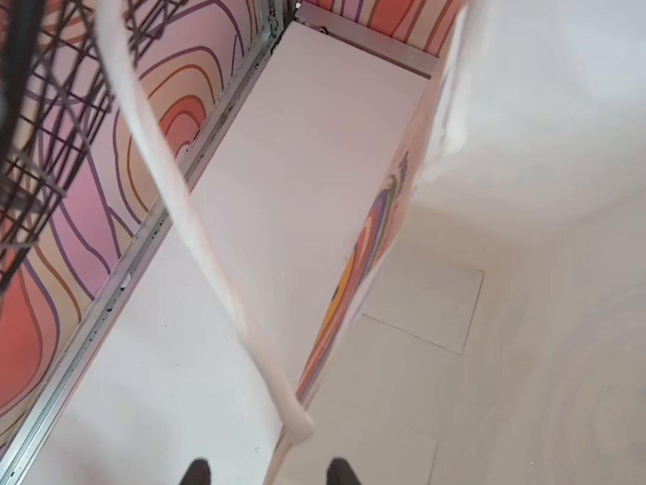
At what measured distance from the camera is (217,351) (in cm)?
34.1

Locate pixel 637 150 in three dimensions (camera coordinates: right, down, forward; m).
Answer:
(0.115, -0.032, 0.171)

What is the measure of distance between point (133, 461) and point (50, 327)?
13.3 centimetres

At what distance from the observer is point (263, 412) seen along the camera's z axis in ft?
1.08

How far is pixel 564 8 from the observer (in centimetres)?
12.5

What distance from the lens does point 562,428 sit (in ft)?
0.66

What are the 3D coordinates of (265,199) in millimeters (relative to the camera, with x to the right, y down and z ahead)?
(-58, -38, 382)

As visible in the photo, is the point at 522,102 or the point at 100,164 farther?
the point at 100,164

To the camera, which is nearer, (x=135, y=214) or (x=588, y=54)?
(x=588, y=54)

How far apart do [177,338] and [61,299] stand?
0.353ft

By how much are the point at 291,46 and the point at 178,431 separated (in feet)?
1.20

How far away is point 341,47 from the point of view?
0.43 m

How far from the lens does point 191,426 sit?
324 millimetres

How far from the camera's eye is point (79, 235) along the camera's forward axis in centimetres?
31.7

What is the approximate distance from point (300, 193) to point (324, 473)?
0.744 feet

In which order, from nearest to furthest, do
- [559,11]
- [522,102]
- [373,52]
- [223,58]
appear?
1. [559,11]
2. [522,102]
3. [223,58]
4. [373,52]

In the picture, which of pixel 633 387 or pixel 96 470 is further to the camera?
pixel 96 470

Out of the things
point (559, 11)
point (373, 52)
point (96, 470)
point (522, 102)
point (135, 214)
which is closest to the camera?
point (559, 11)

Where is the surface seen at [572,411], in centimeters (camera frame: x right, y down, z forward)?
(11.1, 7.2, 19.9)

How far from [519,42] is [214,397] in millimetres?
307

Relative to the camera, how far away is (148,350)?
1.110ft

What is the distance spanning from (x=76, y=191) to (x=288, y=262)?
186 mm

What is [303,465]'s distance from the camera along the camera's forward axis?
321mm
